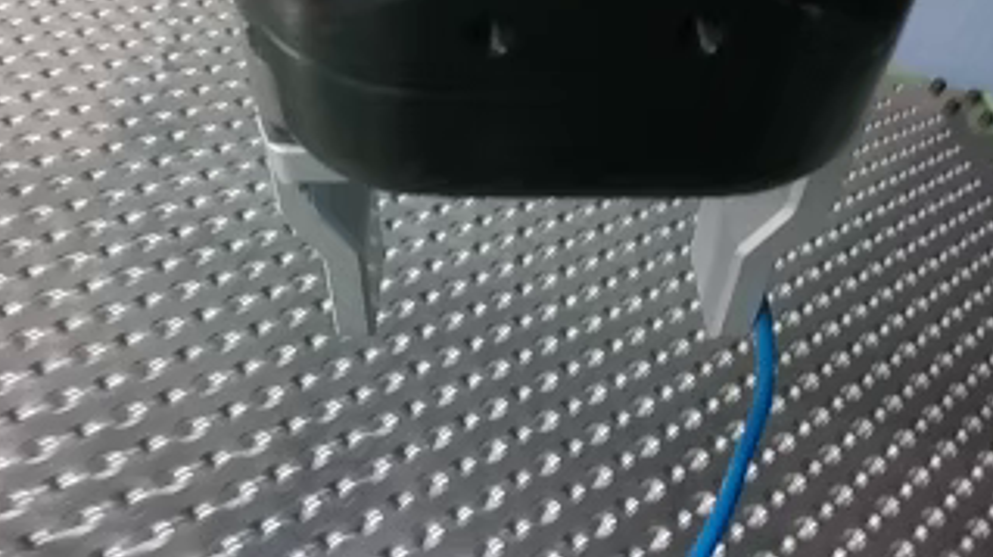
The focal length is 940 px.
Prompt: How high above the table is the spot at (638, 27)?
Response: It's 22.6 centimeters up.

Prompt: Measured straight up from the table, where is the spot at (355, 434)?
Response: It's 0.0 centimeters up.

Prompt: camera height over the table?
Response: The camera is at 25.8 centimeters.

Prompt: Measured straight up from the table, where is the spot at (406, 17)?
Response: Its height is 22.1 centimeters.

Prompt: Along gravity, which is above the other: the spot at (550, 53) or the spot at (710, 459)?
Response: It's the spot at (550, 53).

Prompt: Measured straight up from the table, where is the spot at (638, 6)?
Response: It's 22.8 centimeters up.

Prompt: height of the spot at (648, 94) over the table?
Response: Its height is 22.0 centimeters.

